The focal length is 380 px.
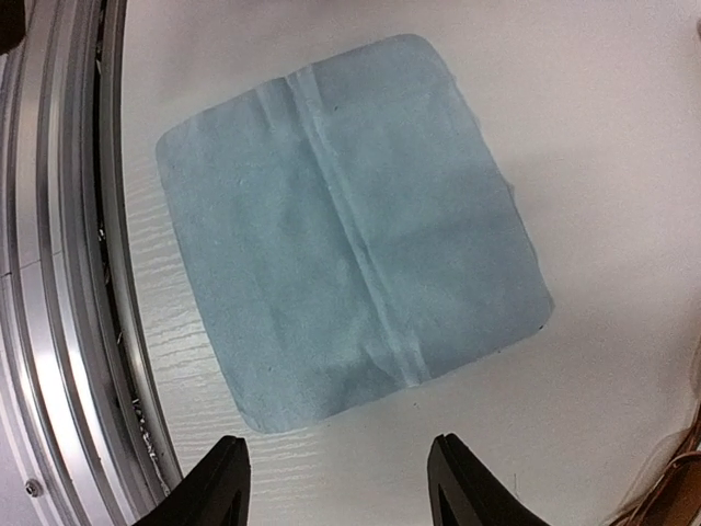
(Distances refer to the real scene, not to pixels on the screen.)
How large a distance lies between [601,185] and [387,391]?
128mm

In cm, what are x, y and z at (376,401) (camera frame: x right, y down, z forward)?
(1.3, 5.4, 14.1)

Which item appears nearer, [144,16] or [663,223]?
[663,223]

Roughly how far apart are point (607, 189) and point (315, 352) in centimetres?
14.4

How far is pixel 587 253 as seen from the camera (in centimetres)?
13.6

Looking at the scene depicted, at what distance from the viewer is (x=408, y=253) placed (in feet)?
0.467

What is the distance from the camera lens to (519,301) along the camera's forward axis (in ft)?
0.451

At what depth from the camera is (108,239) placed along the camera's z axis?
16.3 centimetres

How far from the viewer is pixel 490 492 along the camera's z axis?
0.208 ft

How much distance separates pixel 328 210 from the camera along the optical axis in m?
0.146

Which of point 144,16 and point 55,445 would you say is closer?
point 55,445

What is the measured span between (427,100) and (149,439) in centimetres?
20.2

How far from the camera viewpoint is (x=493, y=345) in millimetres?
138

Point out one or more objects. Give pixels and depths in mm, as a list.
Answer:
- cloth (351,231): 145 mm
- worktop (613,132): 136 mm

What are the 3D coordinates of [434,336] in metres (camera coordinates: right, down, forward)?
(0.035, 0.028, 0.140)

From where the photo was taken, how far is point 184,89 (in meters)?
0.155

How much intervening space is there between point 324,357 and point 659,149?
18.7 cm
